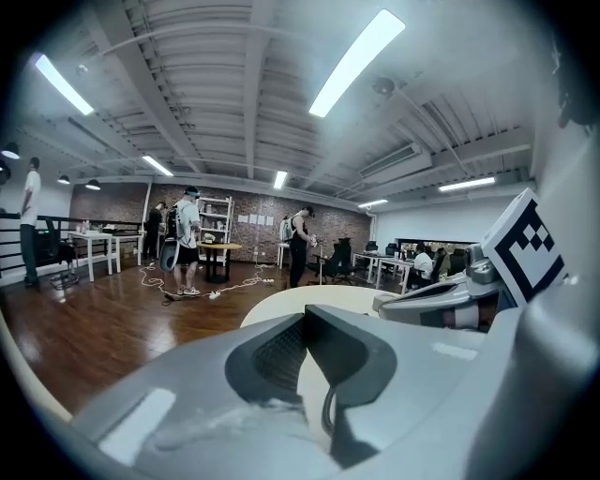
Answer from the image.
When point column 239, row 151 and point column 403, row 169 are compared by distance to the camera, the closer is point column 403, row 169.
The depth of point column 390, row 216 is 5.0 metres.
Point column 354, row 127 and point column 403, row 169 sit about 1.4 metres from each other.
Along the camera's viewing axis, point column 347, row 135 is 2.1 metres out.
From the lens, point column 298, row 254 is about 2.4 metres away.
